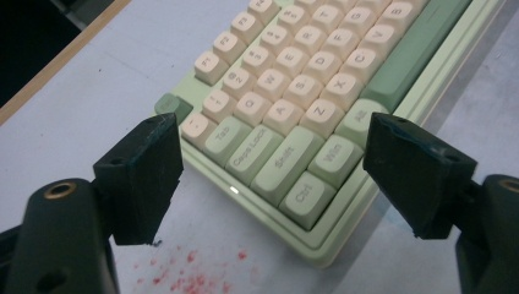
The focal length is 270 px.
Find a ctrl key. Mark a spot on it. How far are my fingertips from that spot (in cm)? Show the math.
Where the fingertips would meet: pixel (271, 135), depth ≈ 10.8 cm
Ctrl key: pixel (309, 197), depth ≈ 11.7 cm
Ahead = object depth - fingertip depth = 11.7 - 10.8 = 0.9 cm
Right of the fingertips ≈ 1.7 cm
Down from the fingertips ≈ 2.7 cm
Straight-line distance = sqrt(ahead^2 + right^2 + down^2) = sqrt(0.9^2 + 1.7^2 + 2.7^2) = 3.3 cm
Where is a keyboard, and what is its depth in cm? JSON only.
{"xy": [313, 64], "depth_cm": 15.0}
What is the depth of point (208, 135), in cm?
15.3
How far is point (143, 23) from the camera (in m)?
0.31
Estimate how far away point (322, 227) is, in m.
0.12
